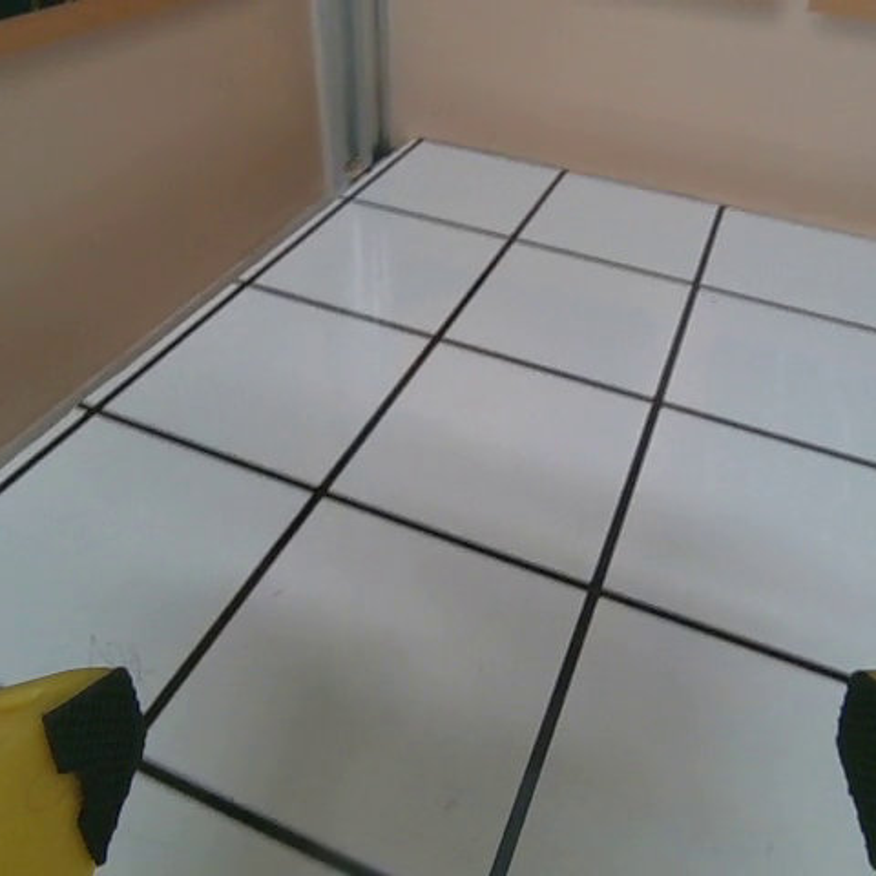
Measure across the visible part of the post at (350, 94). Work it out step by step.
Real size: about 4.4 cm
Edges: (320, 96), (384, 93)
Size in pixels = sqrt((384 - 320)^2 + (96 - 93)^2) = 64 px
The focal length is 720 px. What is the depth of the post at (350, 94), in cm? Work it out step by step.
Depth = focal length * real size / size in pixels = 720 * 4.4 / 64 = 49.5 cm
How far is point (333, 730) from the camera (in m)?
0.193
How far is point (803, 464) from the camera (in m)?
0.277
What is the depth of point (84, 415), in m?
0.274
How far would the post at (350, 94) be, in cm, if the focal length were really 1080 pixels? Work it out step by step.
Depth = focal length * real size / size in pixels = 1080 * 4.4 / 64 = 74.2 cm
